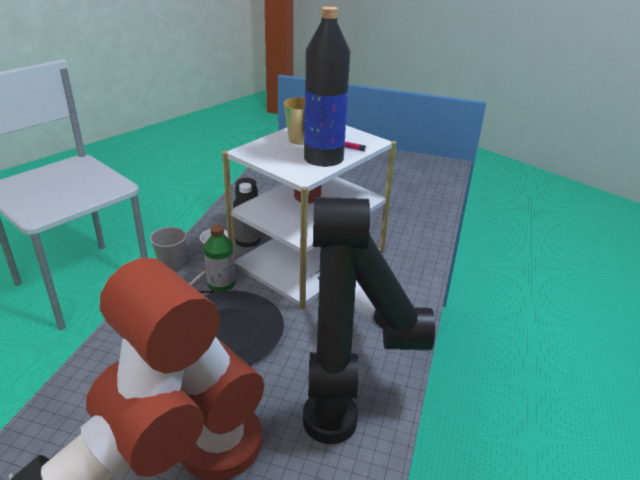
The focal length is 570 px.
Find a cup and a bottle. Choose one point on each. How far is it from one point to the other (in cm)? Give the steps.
Cup: pixel (171, 252), depth ≈ 135.6 cm
Bottle: pixel (326, 92), depth ≈ 112.7 cm
Gap in the image plane ≈ 48.6 cm
Depth gap = 135.6 − 112.7 = 22.9 cm
Total distance = √(gap in the image plane² + depth gap²) = √(48.6² + 22.9²) = 53.7 cm
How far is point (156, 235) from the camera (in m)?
1.395
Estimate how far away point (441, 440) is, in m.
1.800
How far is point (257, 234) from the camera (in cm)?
149.7
